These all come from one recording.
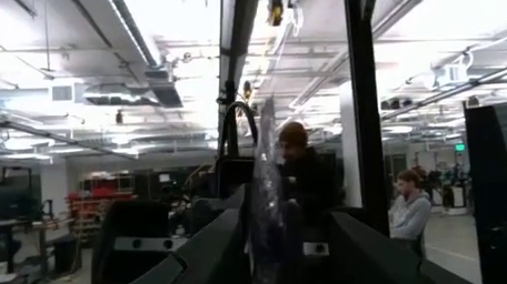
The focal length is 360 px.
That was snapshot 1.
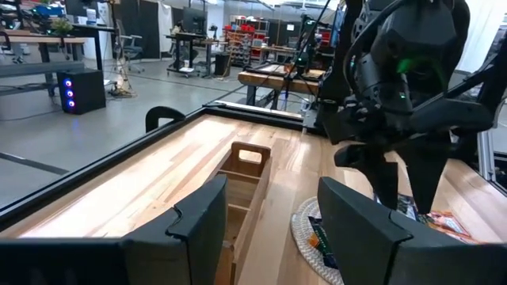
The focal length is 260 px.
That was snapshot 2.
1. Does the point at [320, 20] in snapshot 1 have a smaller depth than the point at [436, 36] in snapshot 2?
Nope.
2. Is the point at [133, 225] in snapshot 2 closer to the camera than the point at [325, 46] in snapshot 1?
Yep.
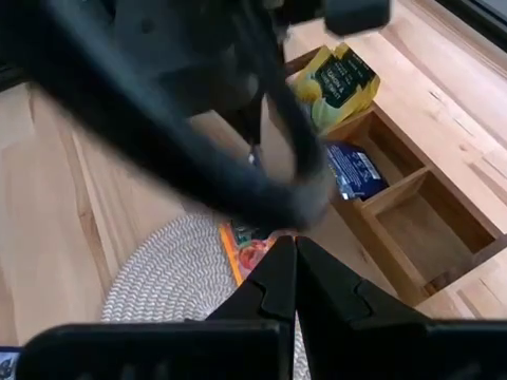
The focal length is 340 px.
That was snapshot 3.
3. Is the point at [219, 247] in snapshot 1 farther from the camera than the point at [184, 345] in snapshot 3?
Yep.
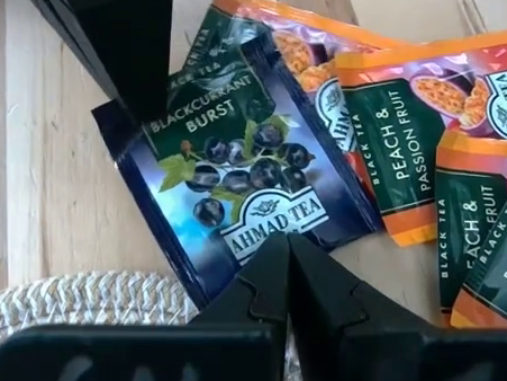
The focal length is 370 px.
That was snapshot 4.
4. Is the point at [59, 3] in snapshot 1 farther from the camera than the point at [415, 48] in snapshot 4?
Yep.
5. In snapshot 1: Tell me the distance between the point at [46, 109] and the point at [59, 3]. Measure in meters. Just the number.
2.48
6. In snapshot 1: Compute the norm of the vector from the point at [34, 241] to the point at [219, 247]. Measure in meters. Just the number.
6.04
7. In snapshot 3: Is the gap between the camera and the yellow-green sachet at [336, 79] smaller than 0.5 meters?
Yep.
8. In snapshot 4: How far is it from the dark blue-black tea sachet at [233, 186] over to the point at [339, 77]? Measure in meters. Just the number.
0.05
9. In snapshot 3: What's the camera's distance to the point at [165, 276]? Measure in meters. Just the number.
0.31
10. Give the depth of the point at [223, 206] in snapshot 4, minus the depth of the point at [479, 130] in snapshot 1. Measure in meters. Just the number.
-2.55
